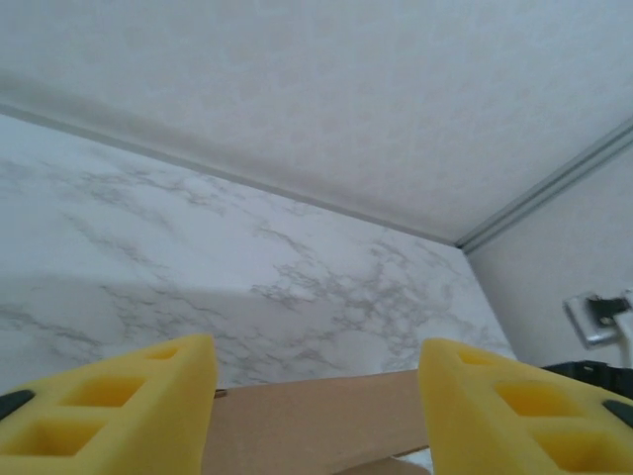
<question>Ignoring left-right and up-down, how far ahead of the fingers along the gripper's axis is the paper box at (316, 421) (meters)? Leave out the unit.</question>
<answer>0.064</answer>
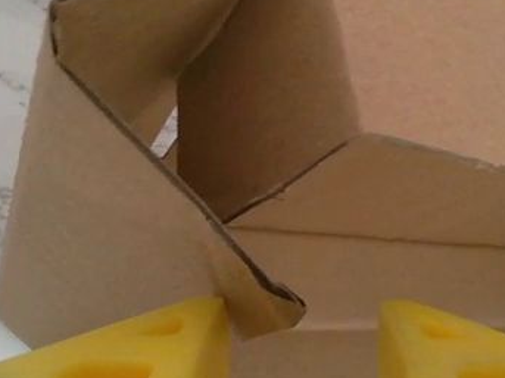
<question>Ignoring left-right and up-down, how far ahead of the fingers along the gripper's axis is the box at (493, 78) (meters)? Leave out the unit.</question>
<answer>0.033</answer>
